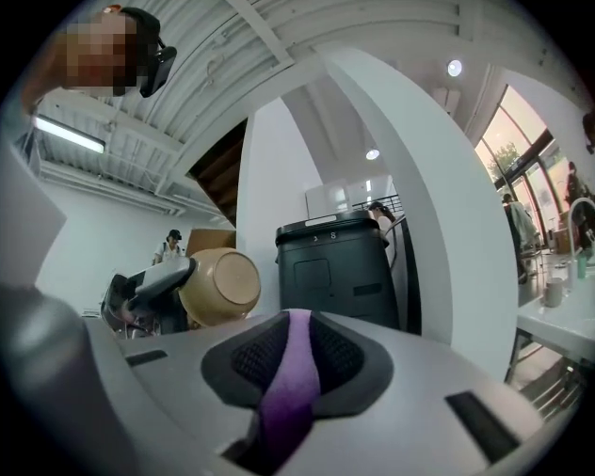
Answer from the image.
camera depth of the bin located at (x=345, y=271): 0.55 m.
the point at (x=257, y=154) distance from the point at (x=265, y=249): 0.74 m.
